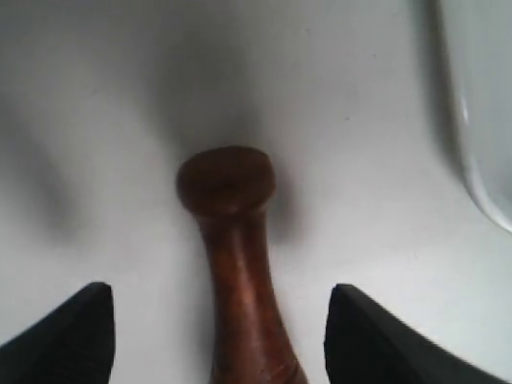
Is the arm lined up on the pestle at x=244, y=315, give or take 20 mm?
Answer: yes
